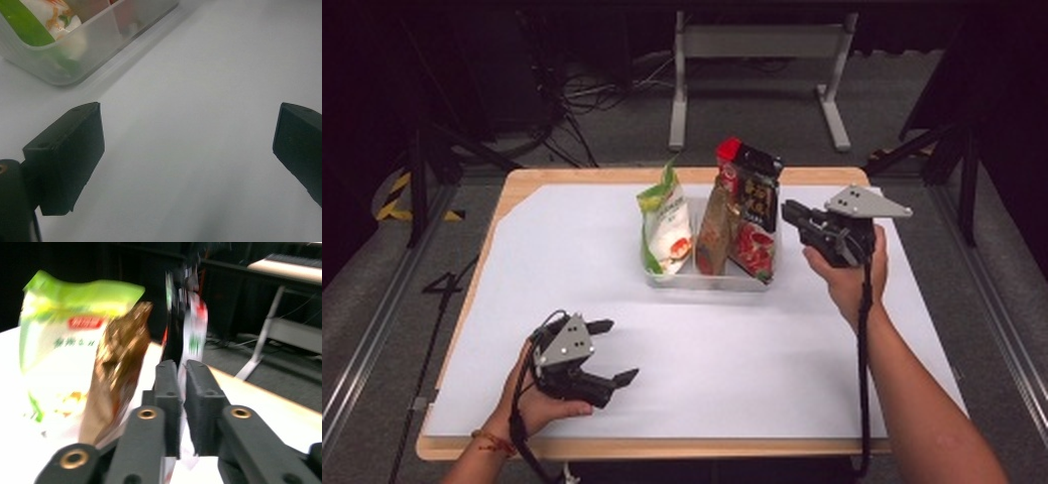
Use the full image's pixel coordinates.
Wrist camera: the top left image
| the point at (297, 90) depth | 7.5 in |
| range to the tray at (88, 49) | 8.3 in |
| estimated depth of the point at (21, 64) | 8.8 in |
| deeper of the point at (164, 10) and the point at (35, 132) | the point at (164, 10) |
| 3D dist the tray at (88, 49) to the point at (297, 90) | 7.8 in |
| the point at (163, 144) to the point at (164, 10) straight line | 7.8 in |
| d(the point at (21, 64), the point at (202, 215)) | 8.6 in |
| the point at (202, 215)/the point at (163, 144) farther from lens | the point at (163, 144) |
